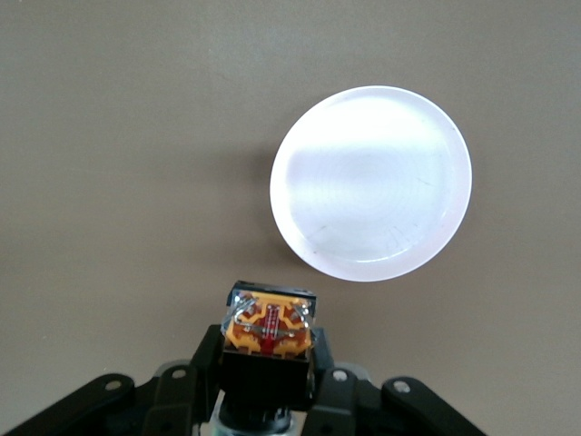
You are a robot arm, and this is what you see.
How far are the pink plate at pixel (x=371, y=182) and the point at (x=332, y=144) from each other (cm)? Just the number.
5.3
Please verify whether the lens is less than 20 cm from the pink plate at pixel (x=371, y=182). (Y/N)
N
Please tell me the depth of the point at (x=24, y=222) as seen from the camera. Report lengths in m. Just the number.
0.366
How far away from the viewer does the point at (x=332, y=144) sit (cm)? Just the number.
32.8
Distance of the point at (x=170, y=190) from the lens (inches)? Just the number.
13.8
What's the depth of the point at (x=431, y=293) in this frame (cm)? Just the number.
37.8
